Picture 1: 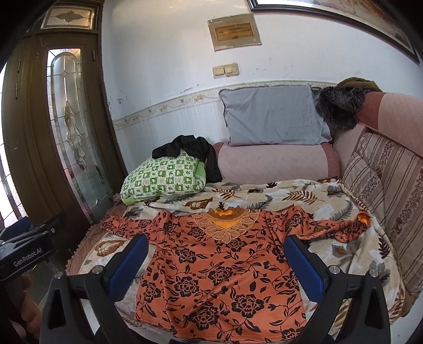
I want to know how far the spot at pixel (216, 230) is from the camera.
61.9 cm

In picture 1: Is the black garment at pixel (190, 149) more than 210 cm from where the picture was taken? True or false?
False

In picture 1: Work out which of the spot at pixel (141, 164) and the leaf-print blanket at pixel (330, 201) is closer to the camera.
The leaf-print blanket at pixel (330, 201)

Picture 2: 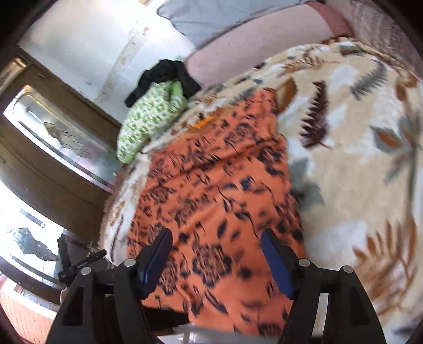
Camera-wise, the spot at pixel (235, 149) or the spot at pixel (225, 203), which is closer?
The spot at pixel (225, 203)

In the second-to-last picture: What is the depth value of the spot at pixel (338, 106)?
64.7 cm

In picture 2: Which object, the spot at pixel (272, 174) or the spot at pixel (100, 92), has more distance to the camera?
The spot at pixel (100, 92)

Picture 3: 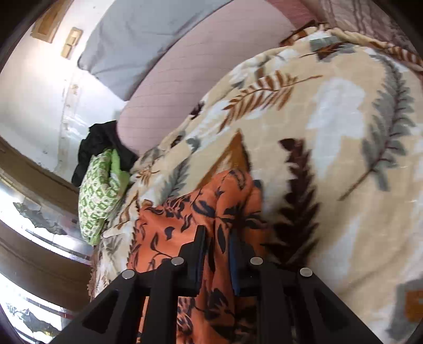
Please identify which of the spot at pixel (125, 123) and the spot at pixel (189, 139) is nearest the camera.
The spot at pixel (189, 139)

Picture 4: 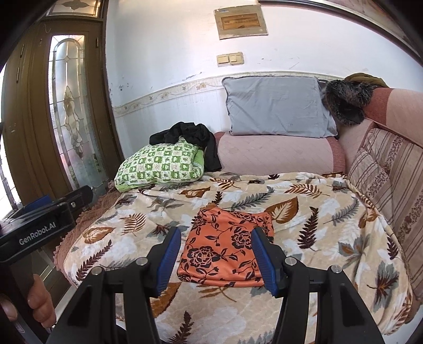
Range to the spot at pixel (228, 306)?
28.7 cm

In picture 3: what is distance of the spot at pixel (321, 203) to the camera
12.2 cm

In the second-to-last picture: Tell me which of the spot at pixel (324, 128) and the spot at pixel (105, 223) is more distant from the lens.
The spot at pixel (105, 223)

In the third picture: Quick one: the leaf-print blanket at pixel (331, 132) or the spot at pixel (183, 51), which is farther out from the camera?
The spot at pixel (183, 51)

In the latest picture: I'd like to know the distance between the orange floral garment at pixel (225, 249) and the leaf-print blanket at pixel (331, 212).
42.9 cm

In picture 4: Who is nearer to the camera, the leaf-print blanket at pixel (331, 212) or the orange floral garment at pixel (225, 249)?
The orange floral garment

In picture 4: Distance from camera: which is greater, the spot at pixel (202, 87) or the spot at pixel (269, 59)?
The spot at pixel (202, 87)

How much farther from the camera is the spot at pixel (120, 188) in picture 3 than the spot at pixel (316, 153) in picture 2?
28.0 cm

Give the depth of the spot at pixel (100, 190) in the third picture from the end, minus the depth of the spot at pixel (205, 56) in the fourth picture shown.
22.2 cm

